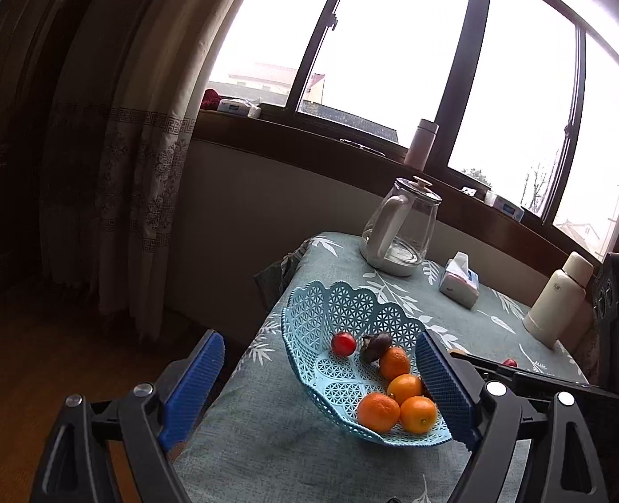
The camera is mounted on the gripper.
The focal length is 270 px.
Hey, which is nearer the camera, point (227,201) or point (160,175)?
Point (160,175)
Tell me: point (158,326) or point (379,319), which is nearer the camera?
Point (379,319)
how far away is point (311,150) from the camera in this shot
Approx. 78.3 centimetres
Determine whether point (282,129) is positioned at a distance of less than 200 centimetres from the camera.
Yes
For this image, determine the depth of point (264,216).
Approx. 87.5 centimetres
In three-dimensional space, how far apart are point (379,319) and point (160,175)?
Approx. 76.8 centimetres
